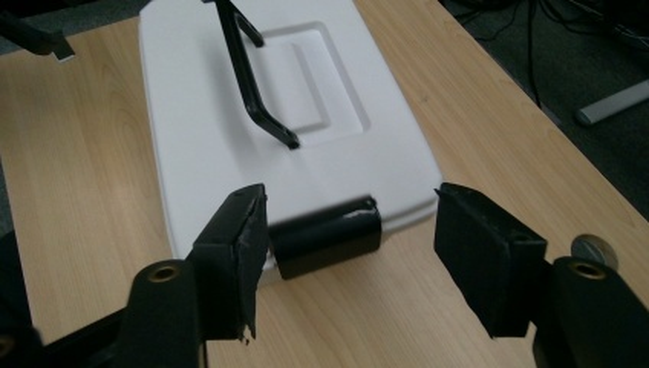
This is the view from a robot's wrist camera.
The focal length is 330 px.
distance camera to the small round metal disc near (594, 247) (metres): 0.358
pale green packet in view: no
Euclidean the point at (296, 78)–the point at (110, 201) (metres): 0.249
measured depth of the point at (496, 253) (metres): 0.071
